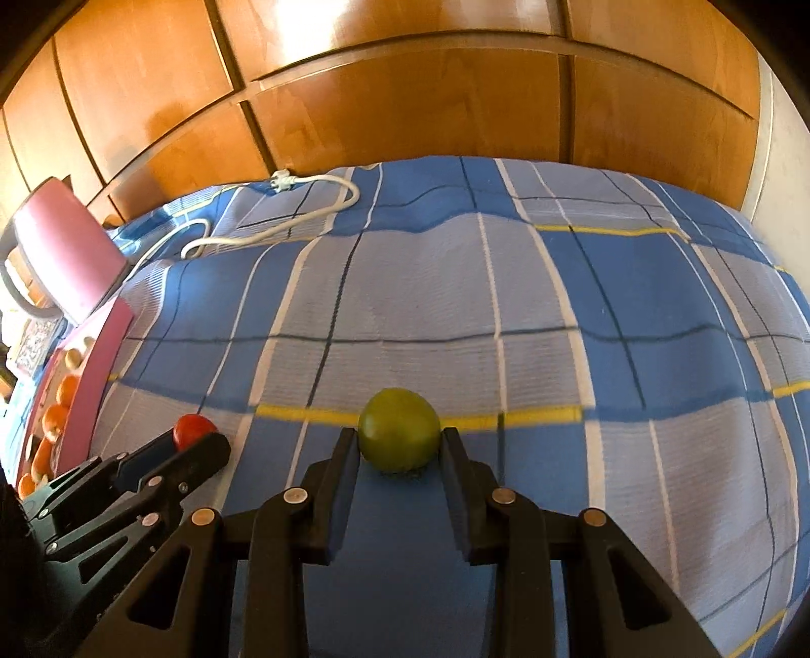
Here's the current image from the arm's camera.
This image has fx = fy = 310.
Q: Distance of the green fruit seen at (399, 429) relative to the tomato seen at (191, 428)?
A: 10.5 cm
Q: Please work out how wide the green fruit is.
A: 3.1 cm
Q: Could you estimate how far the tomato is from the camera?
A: 12.7 cm
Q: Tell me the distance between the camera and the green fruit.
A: 10.8 cm
